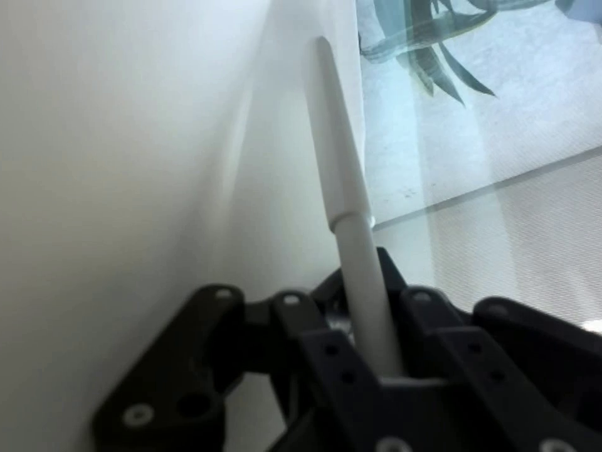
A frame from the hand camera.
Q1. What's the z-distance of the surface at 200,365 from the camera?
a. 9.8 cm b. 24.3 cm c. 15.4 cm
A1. a.

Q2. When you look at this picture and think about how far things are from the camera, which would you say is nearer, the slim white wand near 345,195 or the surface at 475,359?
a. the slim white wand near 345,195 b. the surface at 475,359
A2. b.

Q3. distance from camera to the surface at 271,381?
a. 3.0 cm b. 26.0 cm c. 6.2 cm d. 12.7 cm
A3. d.

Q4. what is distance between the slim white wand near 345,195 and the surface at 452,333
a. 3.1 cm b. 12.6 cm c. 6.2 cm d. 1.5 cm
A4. c.

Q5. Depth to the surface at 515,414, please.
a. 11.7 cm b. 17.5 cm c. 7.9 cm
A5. c.

